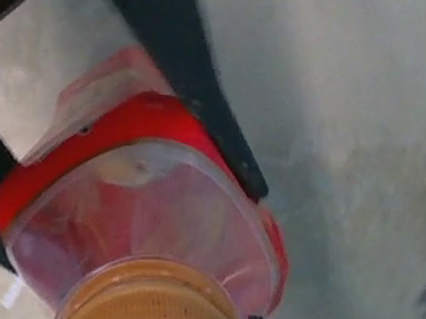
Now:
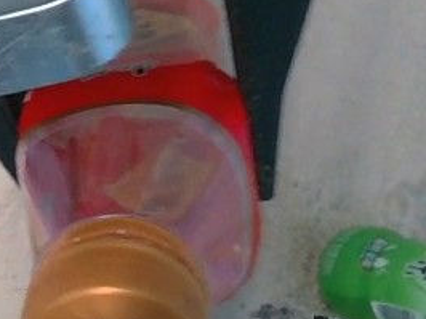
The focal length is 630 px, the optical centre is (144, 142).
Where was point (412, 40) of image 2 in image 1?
out of view
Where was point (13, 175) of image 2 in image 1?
moved
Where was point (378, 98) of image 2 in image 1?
out of view
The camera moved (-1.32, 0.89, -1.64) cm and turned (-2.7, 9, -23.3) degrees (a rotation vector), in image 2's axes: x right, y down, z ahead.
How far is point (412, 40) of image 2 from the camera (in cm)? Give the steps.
Same point in image 1: out of view, so can't triangulate
Estimated depth ≈ 46.2 cm
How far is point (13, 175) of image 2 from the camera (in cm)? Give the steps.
Same point in image 1: it moved, so can't triangulate
Estimated depth ≈ 14.8 cm
